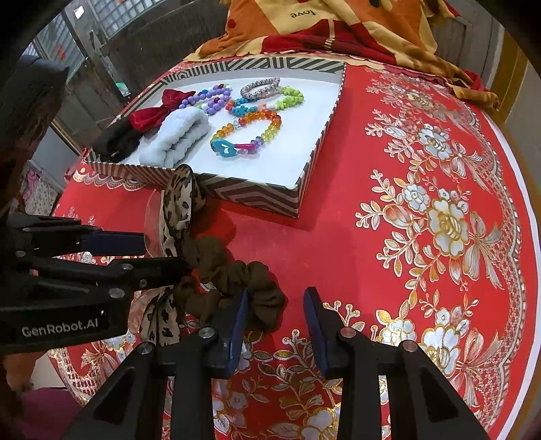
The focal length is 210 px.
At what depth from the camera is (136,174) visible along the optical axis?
170 mm

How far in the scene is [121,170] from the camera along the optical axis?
0.174 metres

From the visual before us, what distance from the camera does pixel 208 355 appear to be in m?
0.067

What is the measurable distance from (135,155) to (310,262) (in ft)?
0.852

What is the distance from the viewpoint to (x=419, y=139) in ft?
0.542

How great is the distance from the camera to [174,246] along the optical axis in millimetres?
132

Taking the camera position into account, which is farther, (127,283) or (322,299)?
(322,299)

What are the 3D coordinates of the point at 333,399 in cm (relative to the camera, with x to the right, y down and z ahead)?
(3.8, 10.0, 9.9)

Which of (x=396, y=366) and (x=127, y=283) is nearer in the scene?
(x=396, y=366)

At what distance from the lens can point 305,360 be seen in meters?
0.113

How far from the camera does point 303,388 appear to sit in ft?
0.346

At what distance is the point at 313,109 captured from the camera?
193 mm

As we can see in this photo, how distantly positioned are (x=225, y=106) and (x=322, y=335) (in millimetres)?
268

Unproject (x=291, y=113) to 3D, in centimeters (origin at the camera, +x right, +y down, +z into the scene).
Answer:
(2.1, -13.6, 19.4)

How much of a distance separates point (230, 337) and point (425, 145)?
0.801ft

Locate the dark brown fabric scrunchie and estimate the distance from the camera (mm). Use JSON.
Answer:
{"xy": [236, 277], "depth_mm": 121}

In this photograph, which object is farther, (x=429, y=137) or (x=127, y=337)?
(x=429, y=137)

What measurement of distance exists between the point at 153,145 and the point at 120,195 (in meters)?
0.084
